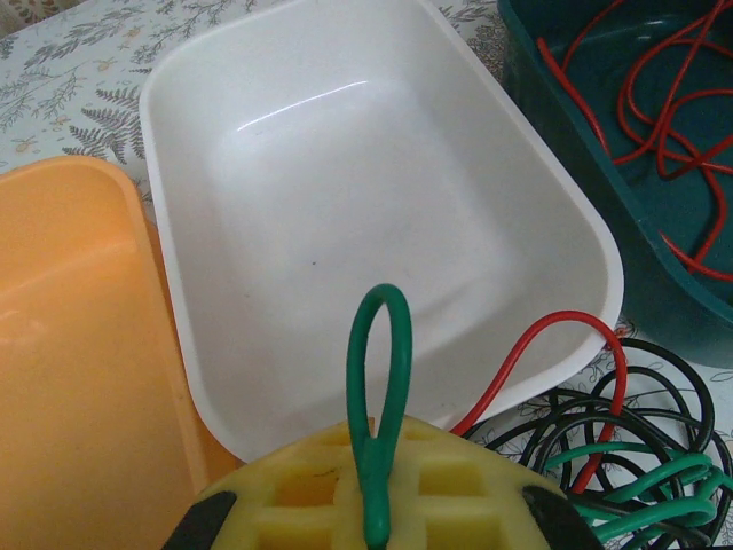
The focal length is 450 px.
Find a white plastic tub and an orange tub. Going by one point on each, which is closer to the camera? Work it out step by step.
White plastic tub: at (344, 171), depth ≈ 27.1 cm
Orange tub: at (69, 344), depth ≈ 24.0 cm
Comparison: 24.0 < 27.1
Answer: orange tub
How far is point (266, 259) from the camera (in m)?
0.25
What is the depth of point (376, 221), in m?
0.25
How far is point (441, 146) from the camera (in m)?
0.26
